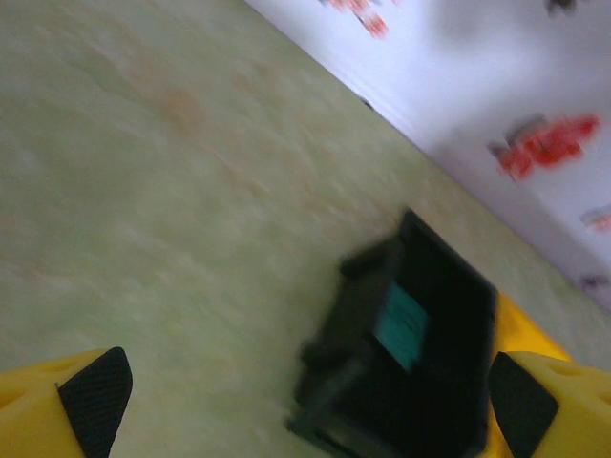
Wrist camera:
the black bin @ (382, 401) camera range (inches): 12
the spot at pixel (202, 290) camera range (inches): 10
the blue-grey card @ (401, 325) camera range (inches): 13
the spot at pixel (289, 201) camera range (inches): 14
the spot at pixel (194, 111) camera range (inches): 13
the spot at pixel (101, 277) camera range (inches): 9
